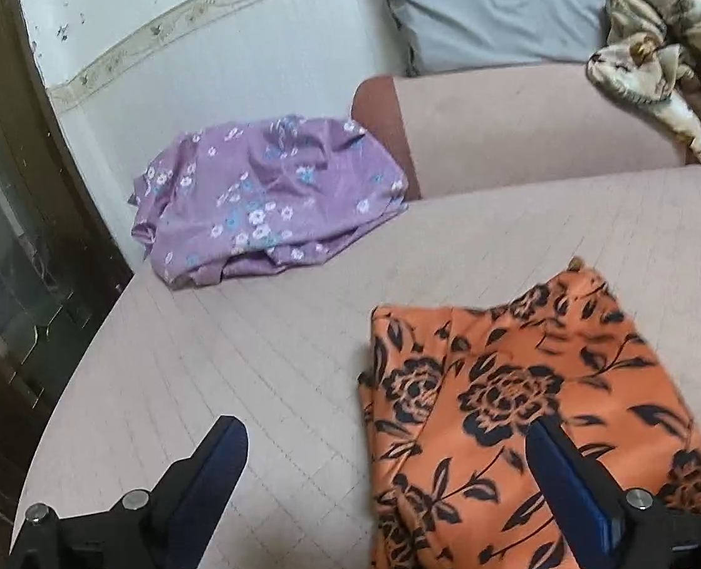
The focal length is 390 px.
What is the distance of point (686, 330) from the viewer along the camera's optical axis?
0.294 m

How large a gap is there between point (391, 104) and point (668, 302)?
0.595 metres

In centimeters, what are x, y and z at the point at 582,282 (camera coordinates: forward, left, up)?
(33.3, -22.9, 0.6)

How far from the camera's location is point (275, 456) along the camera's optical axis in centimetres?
32.4

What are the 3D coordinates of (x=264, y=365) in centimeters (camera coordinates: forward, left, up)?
(42.9, 10.0, -9.1)

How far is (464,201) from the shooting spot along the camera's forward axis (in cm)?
64.6

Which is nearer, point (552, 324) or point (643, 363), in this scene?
point (643, 363)

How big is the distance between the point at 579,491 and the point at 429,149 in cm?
68.5

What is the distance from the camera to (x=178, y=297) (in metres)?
0.629

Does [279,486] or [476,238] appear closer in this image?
[279,486]

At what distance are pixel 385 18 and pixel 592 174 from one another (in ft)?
1.979

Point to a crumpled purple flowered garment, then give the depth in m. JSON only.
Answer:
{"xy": [266, 198], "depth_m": 0.620}

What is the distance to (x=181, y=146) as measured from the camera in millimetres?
827

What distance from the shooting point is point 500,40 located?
2.205ft

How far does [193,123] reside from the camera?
3.133 feet

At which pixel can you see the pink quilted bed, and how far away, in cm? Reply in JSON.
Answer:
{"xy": [272, 360], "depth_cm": 43.1}

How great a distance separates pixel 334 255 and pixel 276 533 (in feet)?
1.359

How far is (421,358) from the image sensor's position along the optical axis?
0.300 meters

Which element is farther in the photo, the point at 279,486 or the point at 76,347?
the point at 76,347

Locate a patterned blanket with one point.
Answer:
[666, 47]
